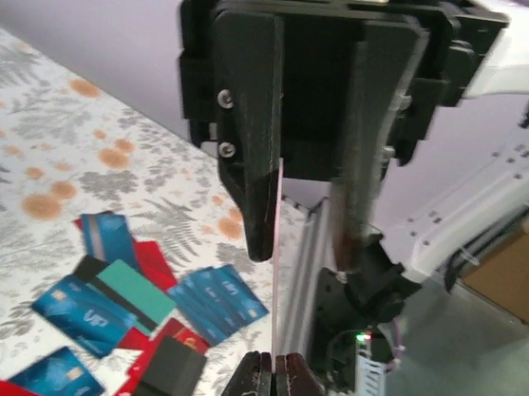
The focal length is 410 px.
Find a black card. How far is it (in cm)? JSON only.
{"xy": [165, 388], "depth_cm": 39.7}
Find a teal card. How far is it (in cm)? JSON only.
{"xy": [118, 282], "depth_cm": 44.7}
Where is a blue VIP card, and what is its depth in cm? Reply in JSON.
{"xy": [82, 312], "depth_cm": 40.5}
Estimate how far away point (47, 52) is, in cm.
70.3
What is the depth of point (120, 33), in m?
0.709
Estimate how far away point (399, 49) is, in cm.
12.7
